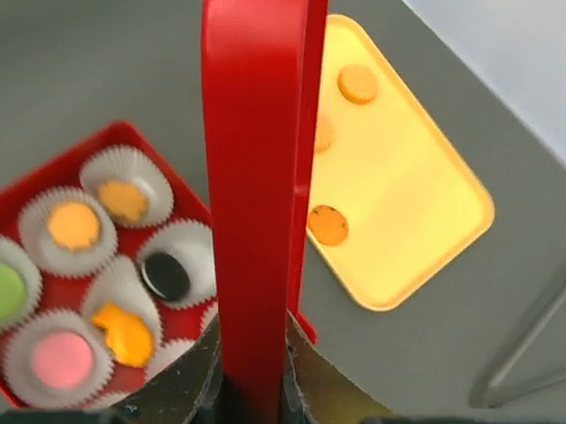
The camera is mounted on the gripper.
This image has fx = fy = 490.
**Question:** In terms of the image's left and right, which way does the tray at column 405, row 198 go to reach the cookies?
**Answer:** left

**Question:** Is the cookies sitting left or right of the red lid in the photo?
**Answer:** left

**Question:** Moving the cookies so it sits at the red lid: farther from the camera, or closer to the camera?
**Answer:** closer

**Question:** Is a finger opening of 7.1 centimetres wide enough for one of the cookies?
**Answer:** yes

